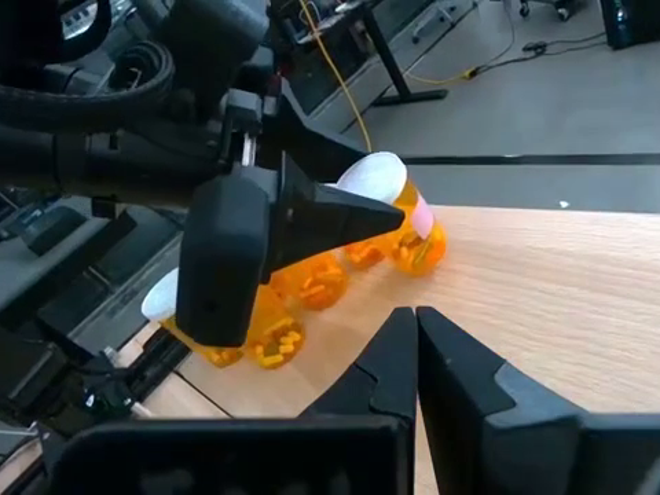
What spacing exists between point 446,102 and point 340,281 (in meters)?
2.971

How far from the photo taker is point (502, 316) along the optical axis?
21.6 centimetres

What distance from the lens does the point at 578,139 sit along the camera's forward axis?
6.295 ft

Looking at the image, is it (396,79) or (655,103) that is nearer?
(655,103)

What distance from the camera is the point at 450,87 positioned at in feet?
10.301

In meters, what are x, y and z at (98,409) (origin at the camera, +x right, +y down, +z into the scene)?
(-0.303, 0.213, 0.617)

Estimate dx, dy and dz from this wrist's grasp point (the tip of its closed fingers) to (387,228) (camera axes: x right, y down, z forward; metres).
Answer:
(0.009, -0.028, 0.132)

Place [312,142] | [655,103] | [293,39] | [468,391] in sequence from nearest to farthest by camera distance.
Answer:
[468,391] → [312,142] → [655,103] → [293,39]

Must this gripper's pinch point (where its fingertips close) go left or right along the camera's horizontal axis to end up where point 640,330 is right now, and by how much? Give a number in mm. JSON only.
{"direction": "right", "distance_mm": 107}

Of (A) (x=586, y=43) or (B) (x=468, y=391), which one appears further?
(A) (x=586, y=43)

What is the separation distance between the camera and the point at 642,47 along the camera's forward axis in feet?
7.157

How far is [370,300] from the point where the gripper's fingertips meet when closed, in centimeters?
18.0

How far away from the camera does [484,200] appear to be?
196.4 centimetres

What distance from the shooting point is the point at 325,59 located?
2.677 m

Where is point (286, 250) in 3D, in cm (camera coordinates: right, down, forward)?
(-2.1, 0.2, 22.4)

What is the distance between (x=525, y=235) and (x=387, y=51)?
11.092ft

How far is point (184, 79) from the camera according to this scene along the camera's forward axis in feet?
0.712

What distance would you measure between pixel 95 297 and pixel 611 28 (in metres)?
3.929

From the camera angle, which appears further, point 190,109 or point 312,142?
point 312,142

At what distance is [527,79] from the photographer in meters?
2.599

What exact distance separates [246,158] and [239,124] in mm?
19

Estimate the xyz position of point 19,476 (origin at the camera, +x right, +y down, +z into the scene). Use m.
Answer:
(-0.407, 0.302, 0.629)

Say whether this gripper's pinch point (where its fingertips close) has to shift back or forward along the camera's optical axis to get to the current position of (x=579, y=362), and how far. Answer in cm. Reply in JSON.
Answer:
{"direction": "forward", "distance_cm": 7.1}

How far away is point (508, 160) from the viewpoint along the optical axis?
82.73 inches

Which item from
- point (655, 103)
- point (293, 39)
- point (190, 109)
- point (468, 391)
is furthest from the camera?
point (293, 39)

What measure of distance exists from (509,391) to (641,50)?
112.68 inches

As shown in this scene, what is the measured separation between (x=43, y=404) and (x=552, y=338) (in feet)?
1.990
